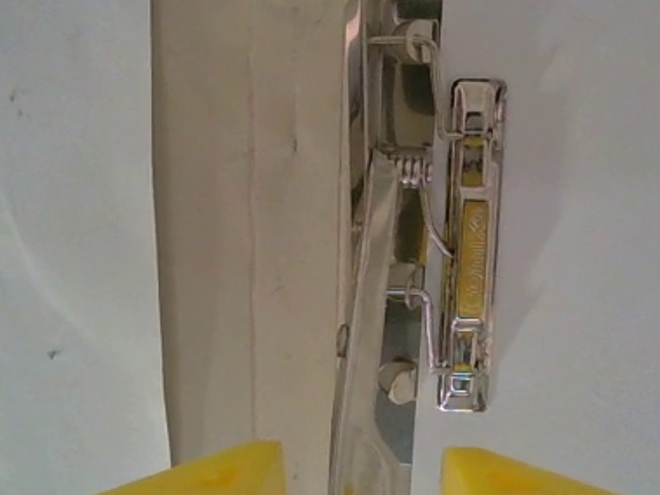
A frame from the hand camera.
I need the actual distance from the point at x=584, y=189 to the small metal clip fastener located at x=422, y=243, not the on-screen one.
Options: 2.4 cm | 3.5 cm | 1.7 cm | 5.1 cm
3.5 cm
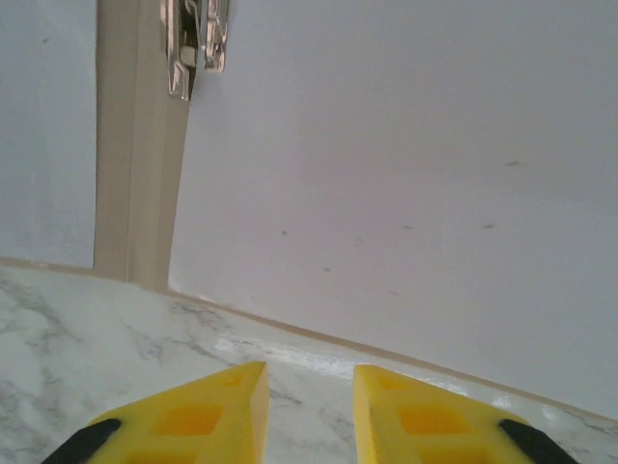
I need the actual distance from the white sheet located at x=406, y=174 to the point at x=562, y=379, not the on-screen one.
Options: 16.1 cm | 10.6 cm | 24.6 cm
10.6 cm
